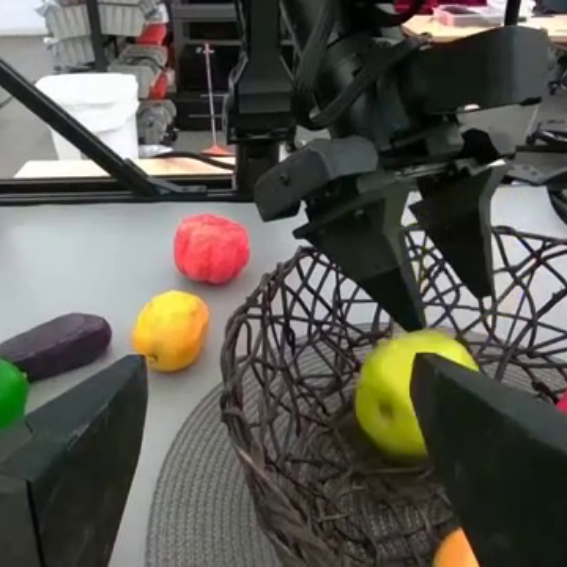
Give me the range from the camera to the red fruit at [211, 237].
Depth: 48 cm.
Give me the range from the camera to the yellow-green fruit at [386, 415].
Depth: 29 cm.
Give me the range from the camera to the purple eggplant at [63, 344].
Depth: 39 cm.
Left or right: where is the yellow-green fruit at [386, 415] relative to the jaws?
Should be right.
From the gripper's perspective, how far above or below its aim is the yellow-green fruit at [386, 415]?
Just 12 cm down.
Does the ray from the fingers go within 3 cm of the red fruit at [211, 237]?
nope
